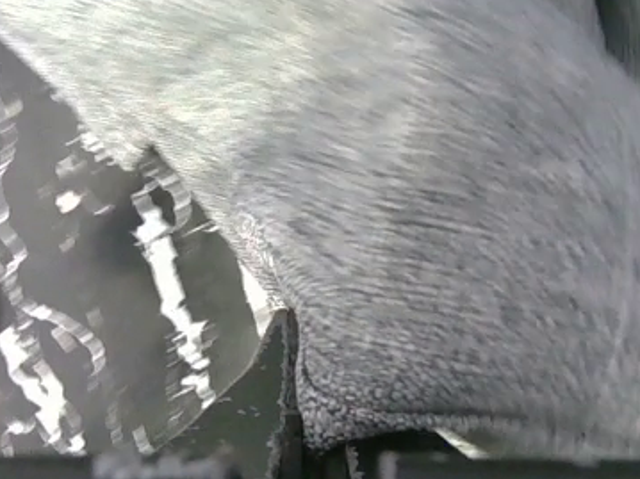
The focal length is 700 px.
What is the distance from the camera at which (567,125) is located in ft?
0.374

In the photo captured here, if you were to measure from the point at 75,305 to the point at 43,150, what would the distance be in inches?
2.45

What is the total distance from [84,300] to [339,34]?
174mm

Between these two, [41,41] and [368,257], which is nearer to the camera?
[368,257]

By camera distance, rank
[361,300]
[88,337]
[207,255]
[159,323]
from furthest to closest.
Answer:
[88,337], [159,323], [207,255], [361,300]

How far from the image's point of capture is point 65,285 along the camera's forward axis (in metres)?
0.262

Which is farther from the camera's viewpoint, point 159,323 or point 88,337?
point 88,337

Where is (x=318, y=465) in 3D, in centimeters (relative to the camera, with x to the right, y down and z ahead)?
(0.0, 2.7, 8.5)

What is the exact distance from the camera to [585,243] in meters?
0.110

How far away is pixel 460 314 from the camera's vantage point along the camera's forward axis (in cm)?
10.5

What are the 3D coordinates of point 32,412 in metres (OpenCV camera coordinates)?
(-0.129, 0.078, 0.312)

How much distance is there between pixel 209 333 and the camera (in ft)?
0.783

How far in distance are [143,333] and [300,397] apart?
170mm

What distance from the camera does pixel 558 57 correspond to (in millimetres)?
118

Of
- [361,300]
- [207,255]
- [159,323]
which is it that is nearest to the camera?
[361,300]

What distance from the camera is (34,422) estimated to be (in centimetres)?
31.5

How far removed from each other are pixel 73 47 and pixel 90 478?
0.155m

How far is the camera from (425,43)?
117 millimetres

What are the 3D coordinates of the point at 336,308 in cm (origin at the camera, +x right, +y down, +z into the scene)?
(0.2, 1.1, 10.8)

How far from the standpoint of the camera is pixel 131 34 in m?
0.156

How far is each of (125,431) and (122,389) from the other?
0.075 feet

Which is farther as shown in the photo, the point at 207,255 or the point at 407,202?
the point at 207,255

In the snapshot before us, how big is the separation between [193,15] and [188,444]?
0.315 ft
